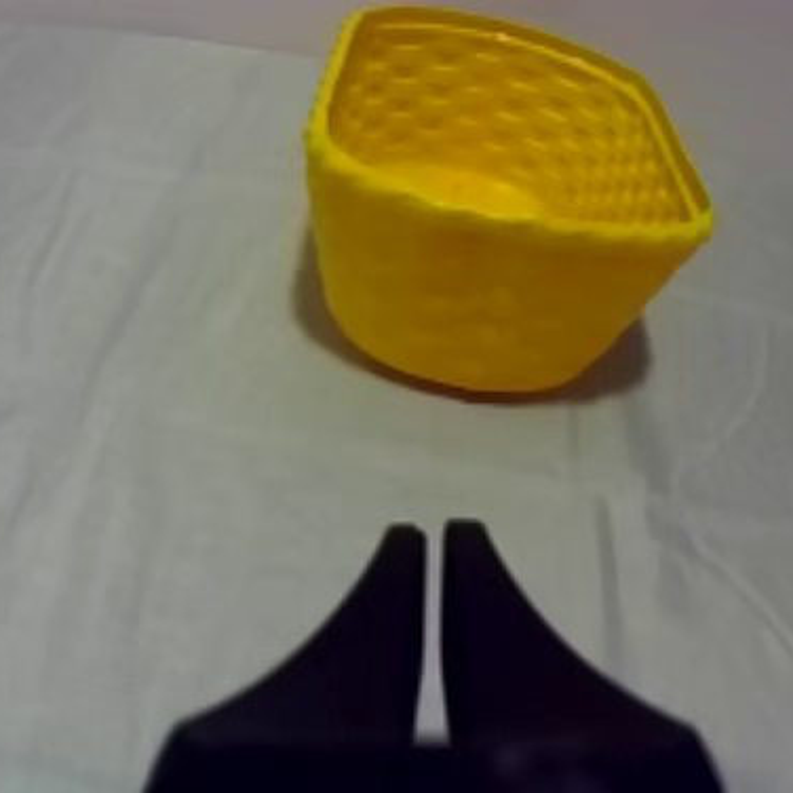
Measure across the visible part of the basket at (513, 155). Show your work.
Actual size ≈ 15.7 cm
Opposite edges: (306, 151), (676, 266)
Size in the image = sqrt((676 - 306)^2 + (266 - 151)^2) = 387 px
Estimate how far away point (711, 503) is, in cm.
37.0
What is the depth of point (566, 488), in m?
0.355
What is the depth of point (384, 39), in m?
0.423
